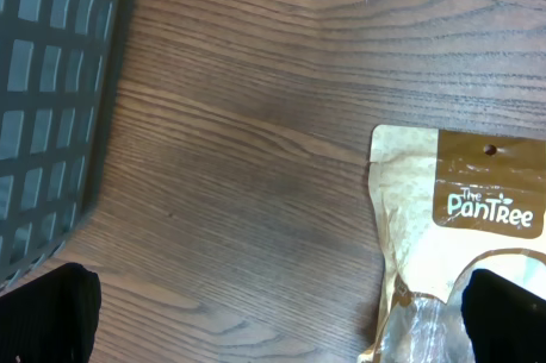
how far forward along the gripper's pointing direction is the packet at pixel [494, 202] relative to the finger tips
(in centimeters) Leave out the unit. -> 13.6
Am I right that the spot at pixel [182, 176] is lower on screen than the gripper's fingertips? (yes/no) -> No
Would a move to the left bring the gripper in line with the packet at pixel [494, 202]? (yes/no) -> No
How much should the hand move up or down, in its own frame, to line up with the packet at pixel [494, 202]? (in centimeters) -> down: 6.7
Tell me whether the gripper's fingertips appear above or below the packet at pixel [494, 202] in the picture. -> Below
